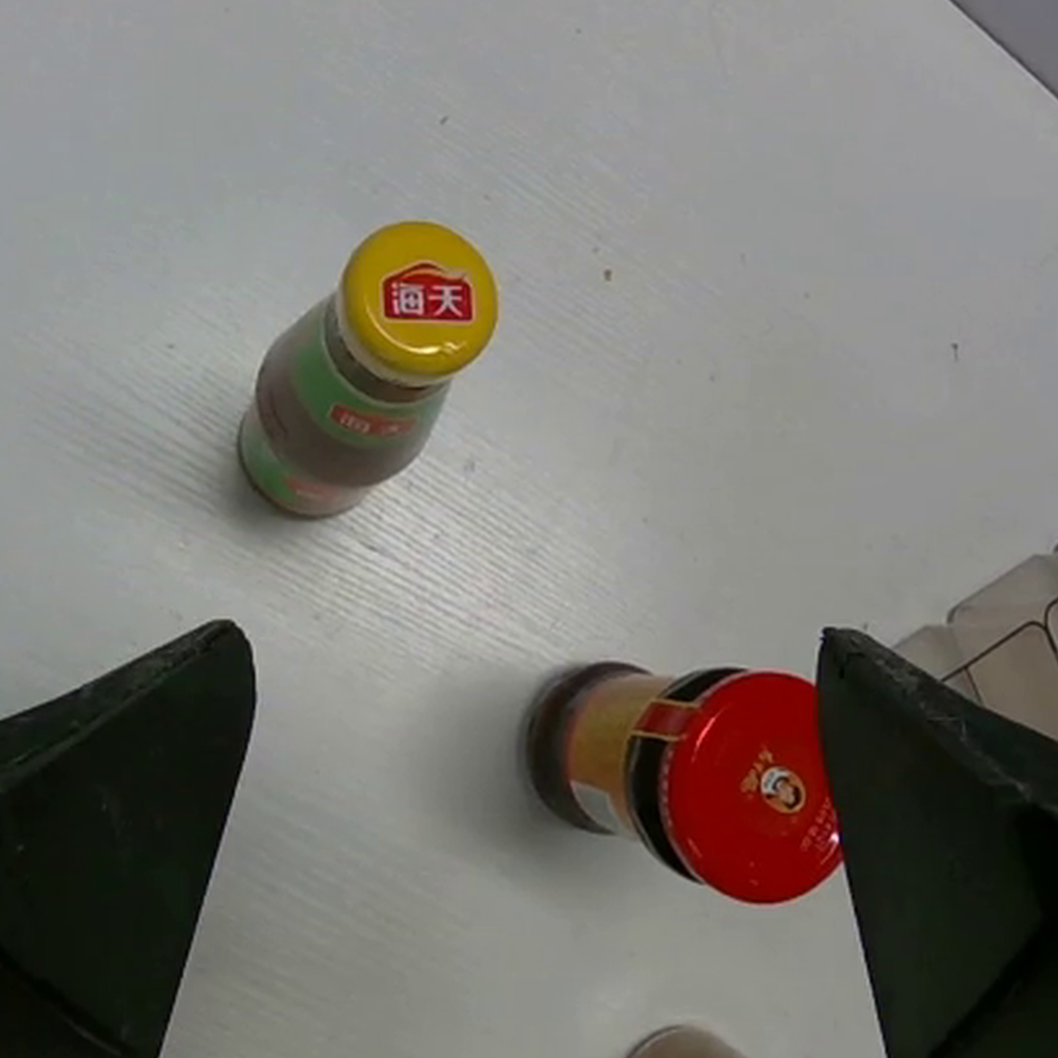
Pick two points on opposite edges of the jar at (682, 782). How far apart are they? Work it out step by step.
Physical span ≈ 5.7 cm
Edge pixels: (679, 873), (687, 674)
Span in the image = sqrt((687 - 679)^2 + (873 - 674)^2) = 199 px
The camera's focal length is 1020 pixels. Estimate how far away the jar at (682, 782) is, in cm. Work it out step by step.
Distance from the camera = focal length * physical span / span in the image = 1020 * 5.7 / 199 = 29.2 cm
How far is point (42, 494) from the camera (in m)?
0.350
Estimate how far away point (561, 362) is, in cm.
42.6
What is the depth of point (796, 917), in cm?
44.1
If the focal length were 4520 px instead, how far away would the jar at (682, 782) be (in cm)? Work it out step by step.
Distance from the camera = focal length * physical span / span in the image = 4520 * 5.7 / 199 = 129.5 cm
